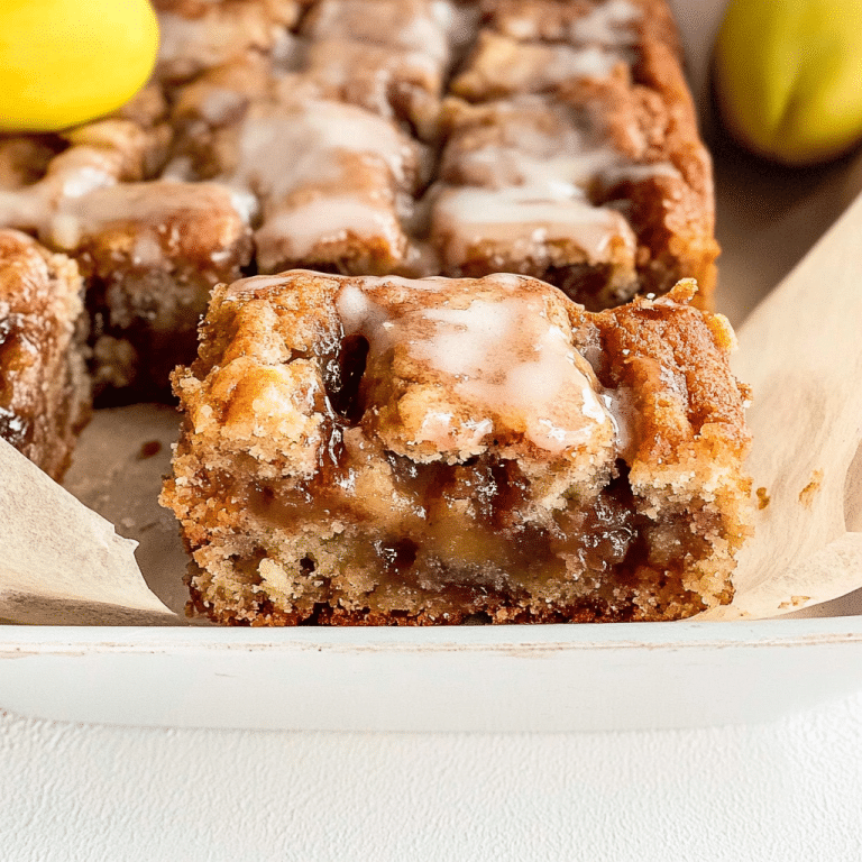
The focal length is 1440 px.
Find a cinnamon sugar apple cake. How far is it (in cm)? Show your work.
Position in the image: (458, 455)
Endpoints: (180, 446), (741, 459)
Size in pixels = sqrt((741 - 180)**2 + (459 - 446)**2) = 561 px
Real size ~ 7.0 cm
Distance = focal length * real size / size in pixels = 1440 * 7.0 / 561 = 18.0 cm
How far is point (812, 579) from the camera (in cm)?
18.2
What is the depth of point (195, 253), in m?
0.213
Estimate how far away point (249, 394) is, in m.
0.173
